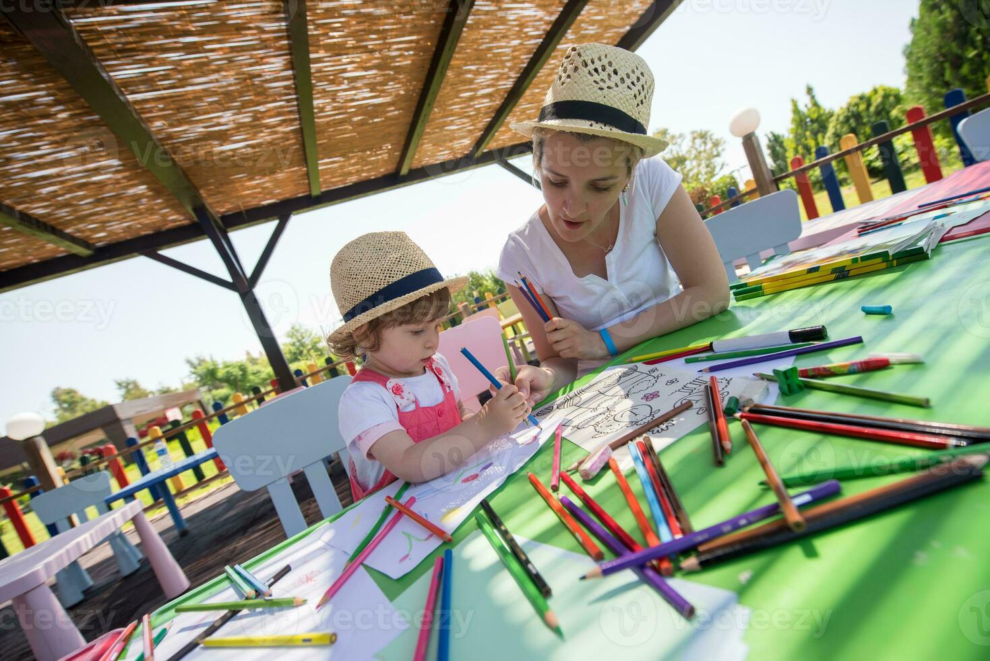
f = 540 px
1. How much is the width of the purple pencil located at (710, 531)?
0.6 cm
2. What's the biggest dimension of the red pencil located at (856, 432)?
15.6 cm
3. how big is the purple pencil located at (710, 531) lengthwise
16.4 cm
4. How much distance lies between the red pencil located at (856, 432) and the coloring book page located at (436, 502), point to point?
36.1 cm
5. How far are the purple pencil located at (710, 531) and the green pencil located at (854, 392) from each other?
19.8 cm
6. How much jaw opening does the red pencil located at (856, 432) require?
0.7 cm
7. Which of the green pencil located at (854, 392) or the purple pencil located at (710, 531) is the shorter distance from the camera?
the purple pencil
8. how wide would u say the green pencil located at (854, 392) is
0.6 cm
